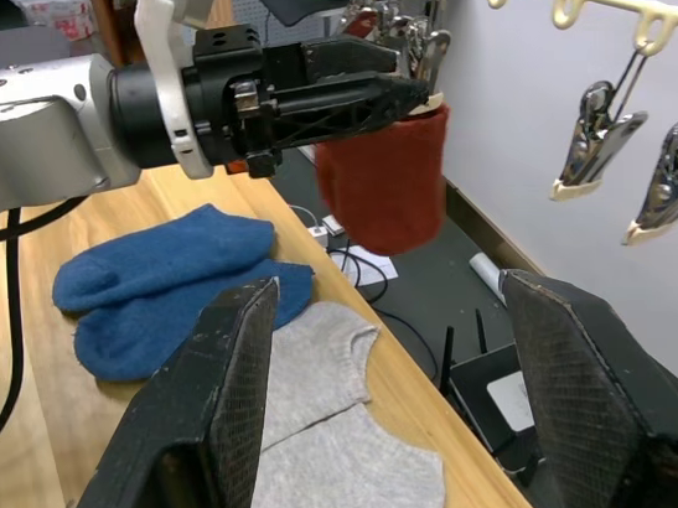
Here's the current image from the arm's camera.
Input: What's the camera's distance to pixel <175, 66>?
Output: Around 20.6 centimeters
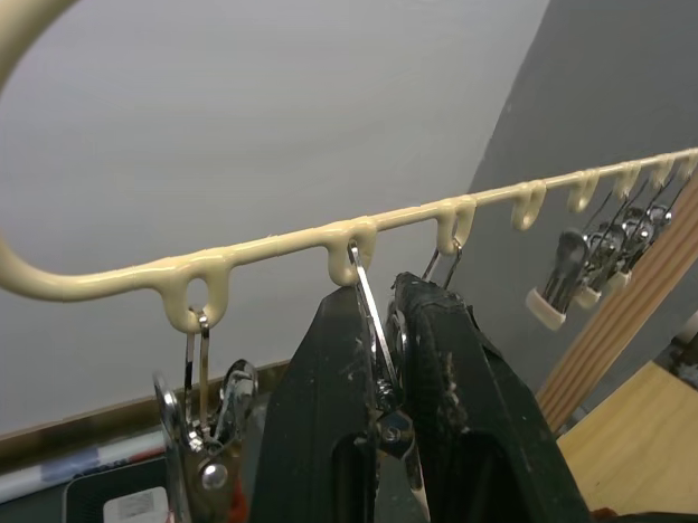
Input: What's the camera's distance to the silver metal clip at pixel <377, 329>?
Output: Around 8.4 centimeters
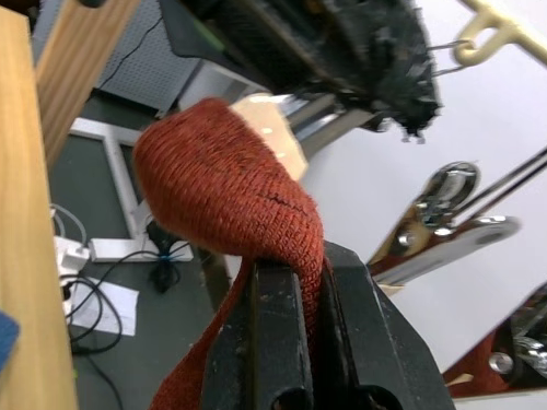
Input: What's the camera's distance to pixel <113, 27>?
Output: Around 38.7 centimeters
